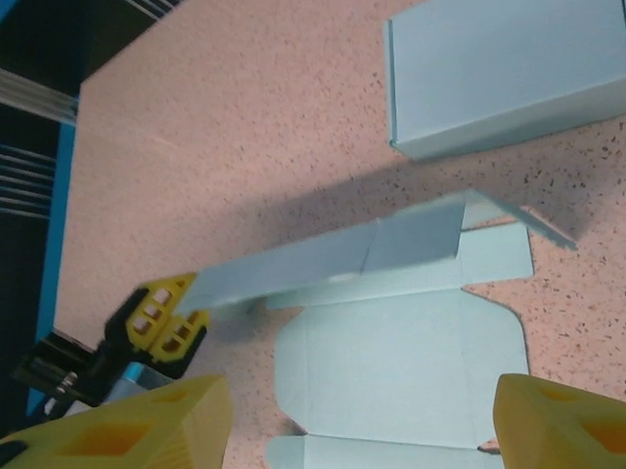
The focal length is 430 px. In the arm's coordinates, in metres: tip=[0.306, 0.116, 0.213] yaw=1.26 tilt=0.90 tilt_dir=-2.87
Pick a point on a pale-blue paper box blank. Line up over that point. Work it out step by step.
Pale-blue paper box blank: at (398, 352)
Spot straight below the gripper: (557, 364)
Gap right in the picture ≈ -0.106 m
Gap up in the picture ≈ 0.007 m
Picture right, in the arm's axes = (cos(yaw), sin(yaw)) = (cos(1.26), sin(1.26)) = (0.306, 0.952)
Picture up, in the arm's axes = (-sin(yaw), cos(yaw)) = (-0.952, 0.306)
Move = gap right × picture right + gap up × picture up = -0.106 × (0.306, 0.952) + 0.007 × (-0.952, 0.306) = (-0.039, -0.099) m
New position = tip + move = (0.306, 0.116) + (-0.039, -0.099) = (0.267, 0.017) m
Distance to move = √((-0.039)² + (-0.099)²) = 0.106 m
Already lined up (within 0.02 m)? 0.106 ≥ 0.02, so no
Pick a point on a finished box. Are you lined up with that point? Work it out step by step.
Finished box: at (512, 59)
Spot straight below the gripper: (557, 364)
Gap right in the picture ≈ 0.006 m (measured in the arm's xy plane; from this camera angle, the point appears left of the landing spot)
Gap up in the picture ≈ 0.176 m
Picture right, in the arm's axes = (cos(yaw), sin(yaw)) = (cos(1.26), sin(1.26)) = (0.306, 0.952)
Picture up, in the arm's axes = (-sin(yaw), cos(yaw)) = (-0.952, 0.306)
Move = gap right × picture right + gap up × picture up = 0.006 × (0.306, 0.952) + 0.176 × (-0.952, 0.306) = (-0.166, 0.060) m
New position = tip + move = (0.306, 0.116) + (-0.166, 0.060) = (0.140, 0.176) m
Distance to move = √((-0.166)² + 0.060²) = 0.177 m
Lined up (within 0.02 m)? 0.177 ≥ 0.02, so no
